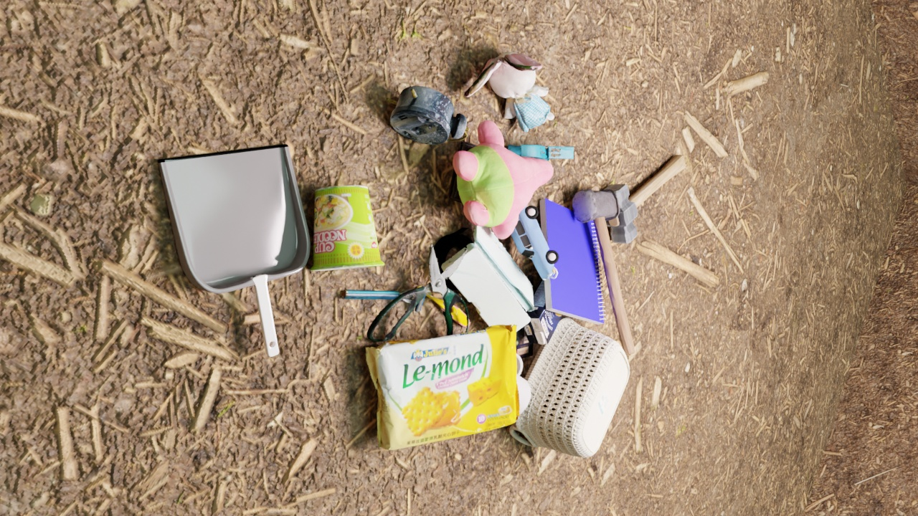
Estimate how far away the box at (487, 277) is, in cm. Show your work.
Edges: (456, 253), (524, 326)
Actual size: about 16.6 cm
Size in the image = sqrt((524 - 456)^2 + (326 - 253)^2) = 100 px
Focal length: about 660 px
Distance = focal length * actual size / size in the image = 660 * 16.6 / 100 = 109.6 cm
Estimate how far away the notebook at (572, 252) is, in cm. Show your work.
Edges: (566, 207), (575, 318)
Actual size: about 20.9 cm
Size in the image = sqrt((575 - 566)^2 + (318 - 207)^2) = 111 px
Distance = focal length * actual size / size in the image = 660 * 20.9 / 111 = 124.3 cm
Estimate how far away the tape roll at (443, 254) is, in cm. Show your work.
Edges: (466, 227), (449, 288)
Actual size: about 10.4 cm
Size in the image = sqrt((466 - 449)^2 + (288 - 227)^2) = 63 px
Distance = focal length * actual size / size in the image = 660 * 10.4 / 63 = 109.0 cm
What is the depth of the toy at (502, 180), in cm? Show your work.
Edges: (549, 161), (495, 236)
Actual size: about 14.7 cm
Size in the image = sqrt((549 - 495)^2 + (236 - 161)^2) = 92 px
Distance = focal length * actual size / size in the image = 660 * 14.7 / 92 = 105.5 cm
